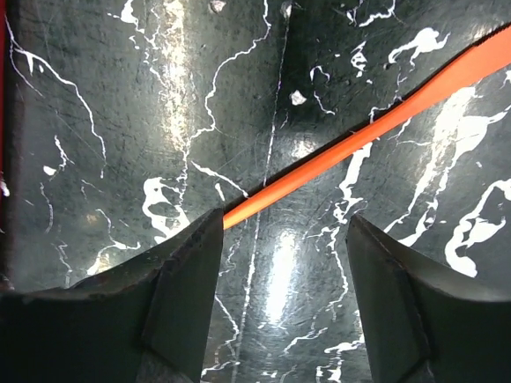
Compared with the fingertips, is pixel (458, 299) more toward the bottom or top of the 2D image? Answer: bottom
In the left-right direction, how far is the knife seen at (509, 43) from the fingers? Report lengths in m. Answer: right 0.090
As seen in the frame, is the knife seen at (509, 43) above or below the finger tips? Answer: above
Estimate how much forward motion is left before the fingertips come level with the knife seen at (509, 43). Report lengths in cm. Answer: 4.4
